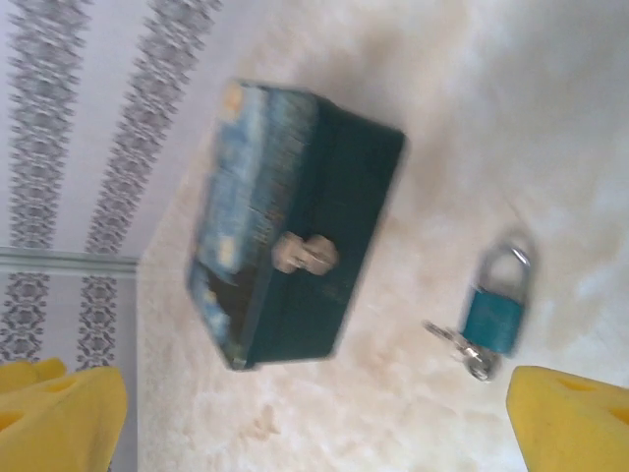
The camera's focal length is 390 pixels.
In this image, the spot at (518, 139) is behind the spot at (525, 373) by roughly 9.8cm.
The camera is separated from the spot at (230, 249) by 26.4cm.
The estimated depth of the spot at (252, 259) from the camera is 23.6cm.
In camera coordinates, the spot at (200, 448) has a depth of 46.6cm.
In the depth comparison of the spot at (304, 71) and the spot at (524, 435), the closer one is the spot at (524, 435).
